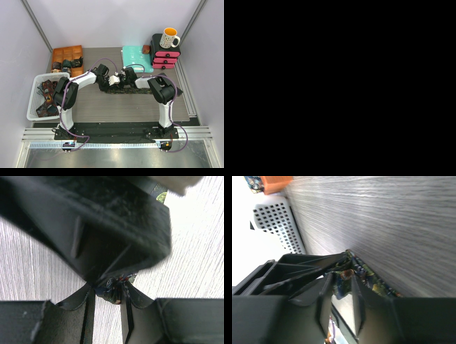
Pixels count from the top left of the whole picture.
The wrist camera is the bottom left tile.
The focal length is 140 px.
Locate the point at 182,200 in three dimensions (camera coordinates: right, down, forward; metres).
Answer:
(0.066, -0.056, 0.128)

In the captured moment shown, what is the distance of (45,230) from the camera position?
64 mm

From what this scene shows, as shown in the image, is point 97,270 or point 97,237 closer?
point 97,237

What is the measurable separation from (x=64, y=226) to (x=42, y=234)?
14 millimetres

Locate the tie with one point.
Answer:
(112, 293)

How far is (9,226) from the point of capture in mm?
139

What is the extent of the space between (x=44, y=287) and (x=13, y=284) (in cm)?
3.8

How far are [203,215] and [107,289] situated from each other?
0.385ft

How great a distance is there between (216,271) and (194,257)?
3.4 centimetres

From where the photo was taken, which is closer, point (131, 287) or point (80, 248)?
point (80, 248)

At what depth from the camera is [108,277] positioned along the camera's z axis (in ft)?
0.283

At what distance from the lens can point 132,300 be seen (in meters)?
0.081

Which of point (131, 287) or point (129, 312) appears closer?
point (129, 312)

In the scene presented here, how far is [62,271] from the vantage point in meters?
0.156

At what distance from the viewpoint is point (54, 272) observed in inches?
6.16

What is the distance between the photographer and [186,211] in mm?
132

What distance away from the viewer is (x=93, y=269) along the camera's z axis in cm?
8.4

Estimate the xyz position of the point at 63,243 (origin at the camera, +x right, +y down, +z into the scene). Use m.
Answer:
(-0.025, -0.009, 0.070)
